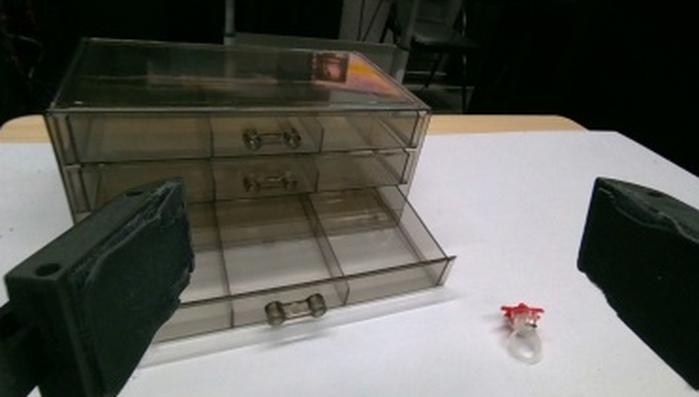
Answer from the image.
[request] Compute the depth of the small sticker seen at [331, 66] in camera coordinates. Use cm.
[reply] 36.1 centimeters from the camera.
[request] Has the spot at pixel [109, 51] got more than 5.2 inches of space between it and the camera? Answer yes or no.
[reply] Yes
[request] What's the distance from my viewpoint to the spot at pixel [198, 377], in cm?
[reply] I'd say 21.5 centimeters.
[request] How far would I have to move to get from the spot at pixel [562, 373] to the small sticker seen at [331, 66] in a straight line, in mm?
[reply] It comes to 292 millimeters.
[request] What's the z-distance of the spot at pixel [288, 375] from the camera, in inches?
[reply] The camera is 8.8 inches from the spot at pixel [288, 375].
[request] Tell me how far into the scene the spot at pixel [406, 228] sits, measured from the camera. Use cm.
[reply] Depth: 32.5 centimeters.
